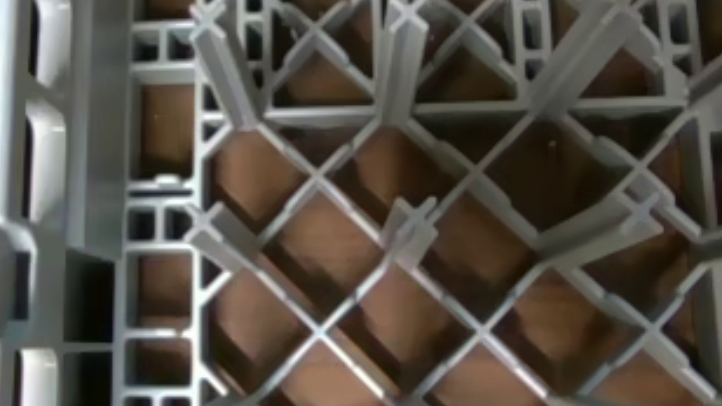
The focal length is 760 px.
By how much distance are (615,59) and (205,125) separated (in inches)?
5.87

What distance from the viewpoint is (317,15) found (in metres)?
0.290

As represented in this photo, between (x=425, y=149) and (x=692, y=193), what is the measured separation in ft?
0.298

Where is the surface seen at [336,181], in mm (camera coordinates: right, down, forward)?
(-10, -8, 282)

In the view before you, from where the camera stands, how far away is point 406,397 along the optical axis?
262 millimetres

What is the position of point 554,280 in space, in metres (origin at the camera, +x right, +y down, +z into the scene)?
(0.067, 0.028, 0.278)

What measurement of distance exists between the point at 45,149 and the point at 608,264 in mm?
193

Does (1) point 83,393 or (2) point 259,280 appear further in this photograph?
(2) point 259,280

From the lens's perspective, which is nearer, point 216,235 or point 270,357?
point 216,235

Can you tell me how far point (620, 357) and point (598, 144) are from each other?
7.2 centimetres

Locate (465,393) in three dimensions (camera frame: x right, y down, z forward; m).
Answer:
(0.036, 0.067, 0.271)

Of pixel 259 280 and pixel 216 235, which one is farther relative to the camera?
pixel 259 280

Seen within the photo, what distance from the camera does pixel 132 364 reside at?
0.263m

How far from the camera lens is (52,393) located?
0.678ft

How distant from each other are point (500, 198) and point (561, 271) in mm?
33

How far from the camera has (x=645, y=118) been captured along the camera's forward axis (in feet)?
0.924

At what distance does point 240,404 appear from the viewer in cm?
22.5

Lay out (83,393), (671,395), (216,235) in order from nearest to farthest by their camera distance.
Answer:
(216,235) → (83,393) → (671,395)

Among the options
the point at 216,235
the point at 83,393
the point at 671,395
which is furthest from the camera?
the point at 671,395

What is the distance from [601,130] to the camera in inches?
11.13

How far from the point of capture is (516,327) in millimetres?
276

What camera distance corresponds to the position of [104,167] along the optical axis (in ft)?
0.811

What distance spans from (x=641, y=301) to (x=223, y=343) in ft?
0.481
